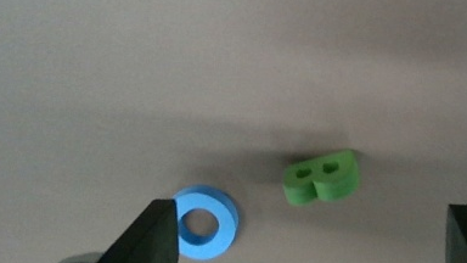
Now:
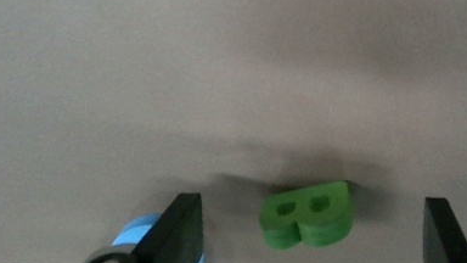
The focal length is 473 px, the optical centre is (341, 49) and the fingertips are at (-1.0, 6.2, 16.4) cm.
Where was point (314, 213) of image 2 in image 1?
[326, 175]
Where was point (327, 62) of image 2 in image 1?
[330, 53]
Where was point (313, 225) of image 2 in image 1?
[327, 183]
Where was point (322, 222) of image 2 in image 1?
[334, 180]
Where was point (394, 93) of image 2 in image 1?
[387, 75]
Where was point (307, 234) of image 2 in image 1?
[322, 191]
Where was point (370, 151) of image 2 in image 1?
[370, 124]
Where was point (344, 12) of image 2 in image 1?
[342, 11]
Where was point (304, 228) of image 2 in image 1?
[319, 186]
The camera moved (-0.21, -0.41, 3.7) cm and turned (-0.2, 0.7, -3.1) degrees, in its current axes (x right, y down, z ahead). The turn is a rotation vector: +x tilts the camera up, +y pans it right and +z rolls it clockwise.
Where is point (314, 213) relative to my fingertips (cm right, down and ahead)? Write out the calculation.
In image 1: (326, 175)
Lens distortion: small
Corrected for the turn = (326, 175) rotated by (0.2, -0.7, 3.1) degrees = (313, 172)
Disparity in y = 172 - 213 = -41 px
Pixels from centre = 172 - 49 = 123 px
Depth = (focal length · move down - pixels from centre · move ahead) / disparity = (473 · (-0.41) - 123 · 3.7) / (-41) = (-193.93 - 455.1) / (-41) = -649.03 / (-41) = 15.8 cm
Right of the camera = (x - centre x) · depth / focal length = (314 - 341) · 15.8 / 473 = -0.9 cm
Down from the camera = (y - centre y) · depth / focal length = (213 - 49) · 15.8 / 473 = 5.5 cm
From the fingertips = (right, down, depth) - fingertips = (-0.9, 5.5, 15.8) - (-1.0, 6.2, 16.4) = (0.1, -0.7, -0.6) cm
Would the fingertips close on that exact spot? yes
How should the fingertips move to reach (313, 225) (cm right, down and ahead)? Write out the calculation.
In image 1: (327, 183)
Lens distortion: small
Corrected for the turn = (327, 183) rotated by (0.2, -0.7, 3.1) degrees = (314, 180)
Disparity in y = 180 - 225 = -45 px
Pixels from centre = 180 - 49 = 131 px
Depth = (focal length · move down - pixels from centre · move ahead) / disparity = (473 · (-0.41) - 131 · 3.7) / (-45) = (-193.93 - 484.7) / (-45) = -678.63 / (-45) = 15.1 cm
Right of the camera = (x - centre x) · depth / focal length = (313 - 341) · 15.1 / 473 = -0.9 cm
Down from the camera = (y - centre y) · depth / focal length = (225 - 49) · 15.1 / 473 = 5.6 cm
From the fingertips = (right, down, depth) - fingertips = (-0.9, 5.6, 15.1) - (-1.0, 6.2, 16.4) = (0.1, -0.6, -1.3) cm
Would the fingertips close on that exact spot? yes
